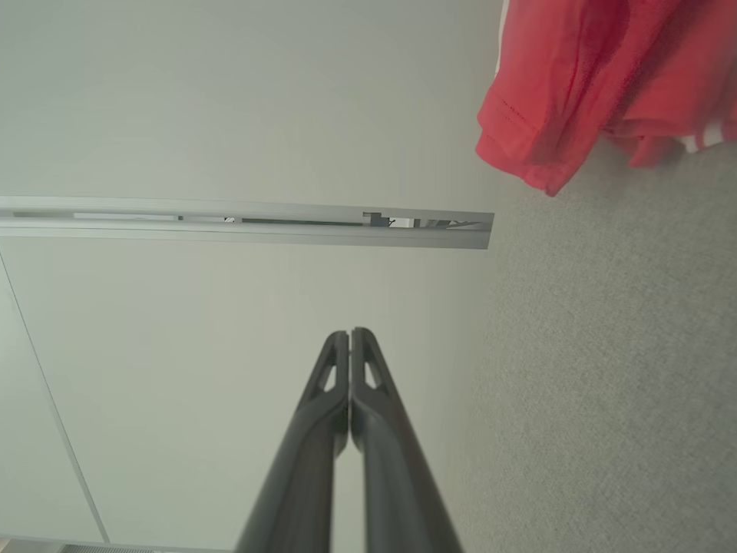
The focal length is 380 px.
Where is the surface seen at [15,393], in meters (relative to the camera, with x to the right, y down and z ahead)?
(-0.801, 0.263, 0.774)

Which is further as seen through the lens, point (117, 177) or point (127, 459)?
point (127, 459)

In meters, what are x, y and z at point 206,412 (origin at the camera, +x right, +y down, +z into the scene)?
(-0.380, 0.318, 0.837)

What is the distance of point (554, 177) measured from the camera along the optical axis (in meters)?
0.21

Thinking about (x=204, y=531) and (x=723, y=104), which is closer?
(x=723, y=104)

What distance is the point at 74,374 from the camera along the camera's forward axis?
2.566ft

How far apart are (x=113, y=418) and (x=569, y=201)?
3.296ft

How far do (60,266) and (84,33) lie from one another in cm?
41.5

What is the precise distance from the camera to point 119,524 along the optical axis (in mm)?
959

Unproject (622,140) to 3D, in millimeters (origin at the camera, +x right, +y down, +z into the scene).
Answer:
(136, -73, 213)

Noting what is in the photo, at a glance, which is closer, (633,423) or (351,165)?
(633,423)

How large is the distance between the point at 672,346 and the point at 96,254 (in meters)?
0.85

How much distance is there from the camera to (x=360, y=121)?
2.151 ft

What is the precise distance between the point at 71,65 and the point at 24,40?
7.9 centimetres

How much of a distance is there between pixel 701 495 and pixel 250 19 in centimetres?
73.3

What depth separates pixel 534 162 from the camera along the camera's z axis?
205mm

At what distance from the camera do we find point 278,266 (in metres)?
0.74

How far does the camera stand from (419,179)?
68.7cm

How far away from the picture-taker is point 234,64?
2.026 feet

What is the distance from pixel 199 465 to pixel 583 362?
963 mm

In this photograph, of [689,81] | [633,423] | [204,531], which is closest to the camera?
[689,81]

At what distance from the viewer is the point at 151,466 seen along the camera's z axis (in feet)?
2.90

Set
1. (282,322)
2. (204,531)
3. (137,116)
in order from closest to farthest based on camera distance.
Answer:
(137,116), (282,322), (204,531)
